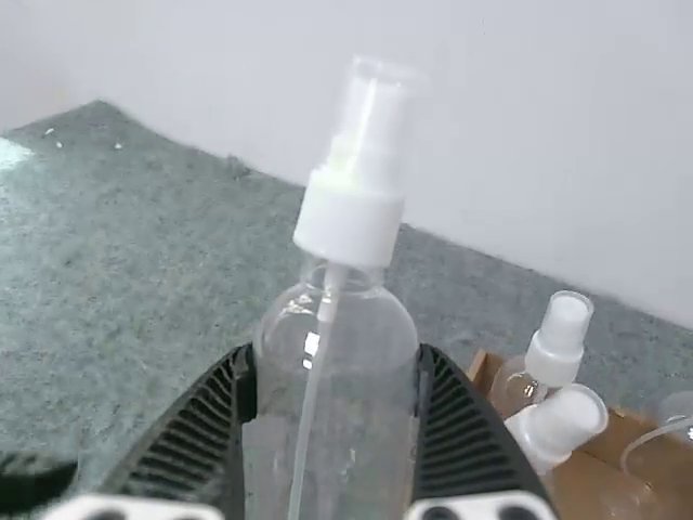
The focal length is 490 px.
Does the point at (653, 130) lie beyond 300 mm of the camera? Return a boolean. true
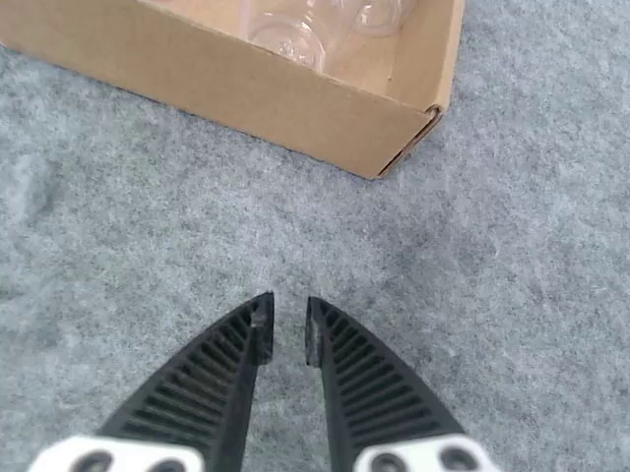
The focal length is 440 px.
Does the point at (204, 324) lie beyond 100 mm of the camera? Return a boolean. true
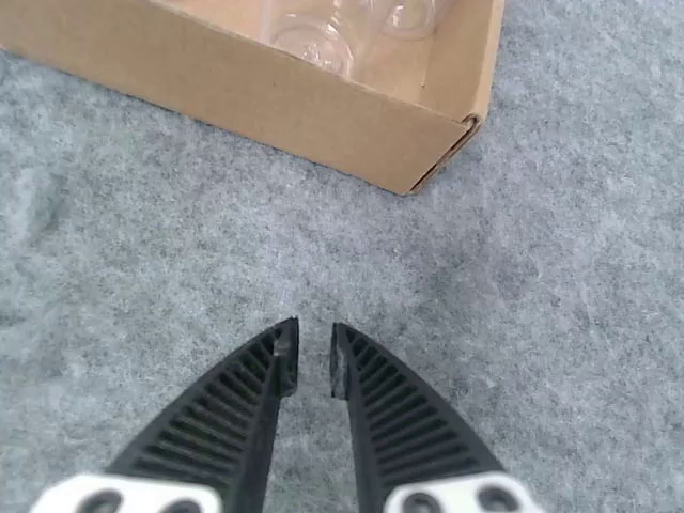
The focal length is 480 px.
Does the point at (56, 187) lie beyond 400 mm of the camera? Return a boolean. false
